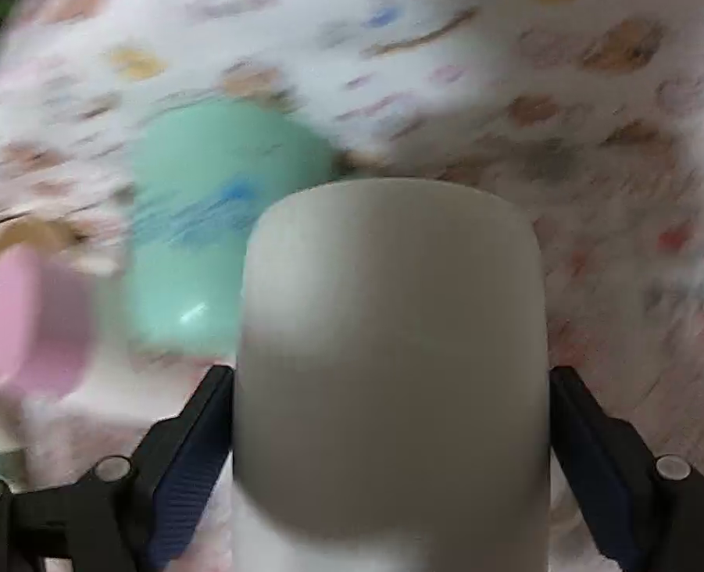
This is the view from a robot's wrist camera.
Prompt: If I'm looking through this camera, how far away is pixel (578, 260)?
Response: ~195 mm.

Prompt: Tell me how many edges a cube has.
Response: A cube has twelve edges.

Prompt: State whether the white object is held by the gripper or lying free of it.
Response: It is between the gripper's two jaws and appears to be held by them.

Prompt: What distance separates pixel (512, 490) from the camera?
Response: ~83 mm.

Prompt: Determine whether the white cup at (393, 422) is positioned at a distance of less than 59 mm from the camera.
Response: No.

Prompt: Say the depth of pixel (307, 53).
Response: ~176 mm.

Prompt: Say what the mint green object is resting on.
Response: It is resting on a white surface covered with a multicoloured speckled pattern.

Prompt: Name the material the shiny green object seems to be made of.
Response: Smooth plastic or glazed ceramic

